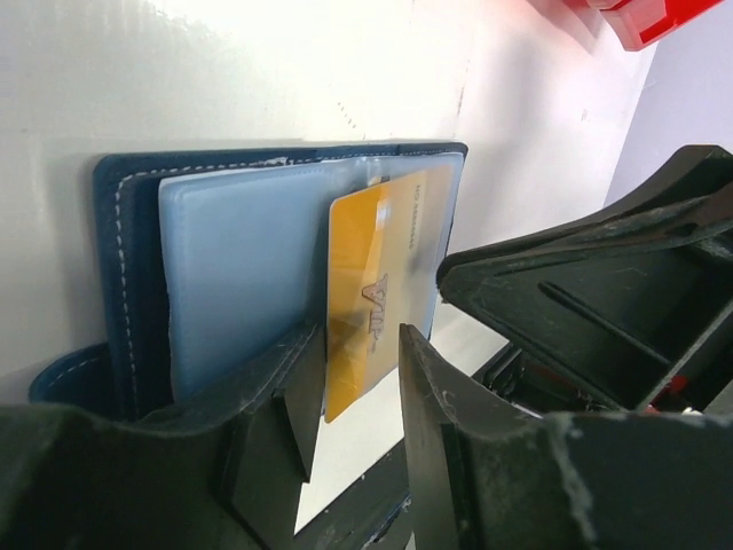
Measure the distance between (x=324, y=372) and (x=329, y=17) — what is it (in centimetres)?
10.8

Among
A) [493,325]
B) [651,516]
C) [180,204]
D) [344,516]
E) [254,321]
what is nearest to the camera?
[651,516]

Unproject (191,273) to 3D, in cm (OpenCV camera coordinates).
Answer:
(-3.9, -0.1, 9.6)

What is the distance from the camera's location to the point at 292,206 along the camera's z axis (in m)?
0.12

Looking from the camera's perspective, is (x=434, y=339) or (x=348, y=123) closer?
(x=348, y=123)

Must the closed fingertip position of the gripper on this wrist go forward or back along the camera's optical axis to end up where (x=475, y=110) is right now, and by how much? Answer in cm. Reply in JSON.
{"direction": "forward", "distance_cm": 5.5}

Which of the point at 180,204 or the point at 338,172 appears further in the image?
the point at 338,172

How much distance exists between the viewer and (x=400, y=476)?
0.29 m

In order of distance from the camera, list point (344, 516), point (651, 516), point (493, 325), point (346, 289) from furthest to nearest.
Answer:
1. point (344, 516)
2. point (493, 325)
3. point (346, 289)
4. point (651, 516)

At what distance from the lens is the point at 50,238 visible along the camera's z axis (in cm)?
8.0

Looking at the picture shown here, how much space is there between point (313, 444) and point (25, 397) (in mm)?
72

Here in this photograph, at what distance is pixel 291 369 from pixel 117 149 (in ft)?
0.19

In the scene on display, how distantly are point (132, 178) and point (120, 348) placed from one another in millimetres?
35

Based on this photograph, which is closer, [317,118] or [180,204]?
[180,204]

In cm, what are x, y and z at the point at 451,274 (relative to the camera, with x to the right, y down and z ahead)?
(3.0, -0.2, 16.6)

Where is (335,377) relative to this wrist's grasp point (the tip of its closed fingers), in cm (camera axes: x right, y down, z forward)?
(-0.8, 1.9, 1.0)

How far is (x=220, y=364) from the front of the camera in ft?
0.37

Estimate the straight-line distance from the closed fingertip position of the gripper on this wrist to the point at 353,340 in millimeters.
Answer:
13

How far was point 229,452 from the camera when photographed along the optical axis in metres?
0.06

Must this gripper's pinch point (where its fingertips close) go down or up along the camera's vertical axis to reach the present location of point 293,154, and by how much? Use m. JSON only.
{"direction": "up", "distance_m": 0.049}

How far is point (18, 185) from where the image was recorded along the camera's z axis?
0.07 metres

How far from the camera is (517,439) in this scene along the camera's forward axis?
0.114 feet

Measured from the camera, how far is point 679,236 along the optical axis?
144 mm

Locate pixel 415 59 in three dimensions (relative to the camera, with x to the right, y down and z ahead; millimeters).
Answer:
(15, -76, 153)

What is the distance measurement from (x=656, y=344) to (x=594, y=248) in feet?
0.14

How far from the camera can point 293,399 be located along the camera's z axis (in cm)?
9.9

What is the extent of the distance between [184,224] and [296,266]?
4.0 cm
